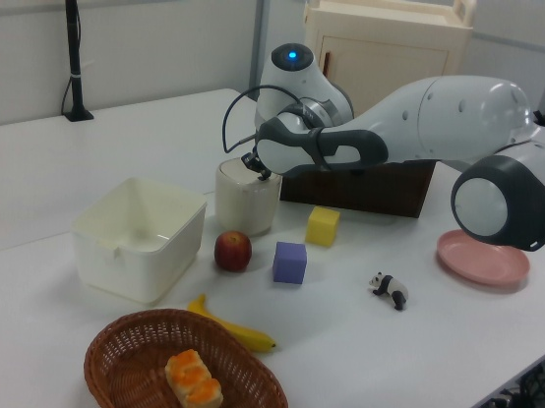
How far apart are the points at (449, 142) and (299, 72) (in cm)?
30.6
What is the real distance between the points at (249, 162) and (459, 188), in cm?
56.7
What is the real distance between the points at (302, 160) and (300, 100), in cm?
12.6
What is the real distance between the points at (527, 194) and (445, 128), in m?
0.146
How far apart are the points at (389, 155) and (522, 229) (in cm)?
23.0
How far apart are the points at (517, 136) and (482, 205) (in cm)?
11.7
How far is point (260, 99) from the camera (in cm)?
106.9
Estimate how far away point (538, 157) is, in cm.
67.4
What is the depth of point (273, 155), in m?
0.957
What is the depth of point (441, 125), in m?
0.749
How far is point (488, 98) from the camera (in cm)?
70.8
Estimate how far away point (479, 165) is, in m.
0.675
